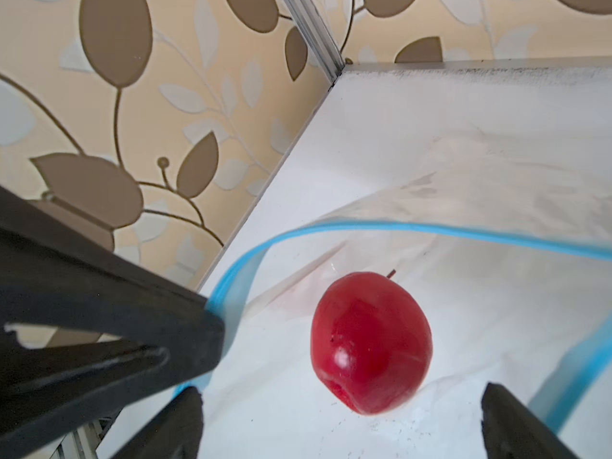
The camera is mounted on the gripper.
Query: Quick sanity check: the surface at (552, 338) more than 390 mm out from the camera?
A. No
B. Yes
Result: A
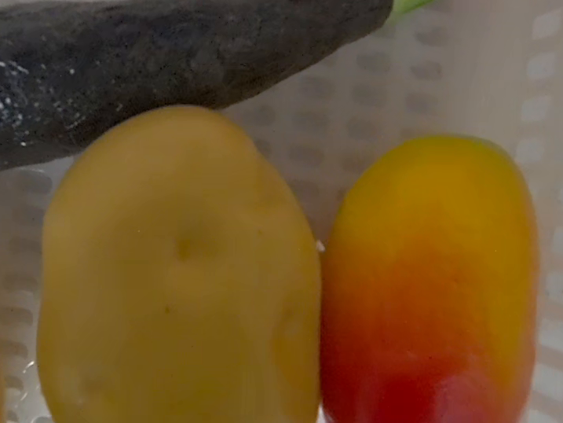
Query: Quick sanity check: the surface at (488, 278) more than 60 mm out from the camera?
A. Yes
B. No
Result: A
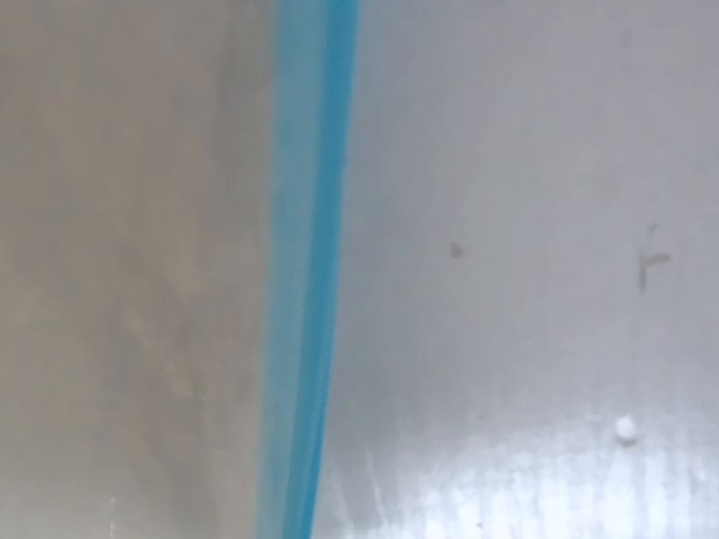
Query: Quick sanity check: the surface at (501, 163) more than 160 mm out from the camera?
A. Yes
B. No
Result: B
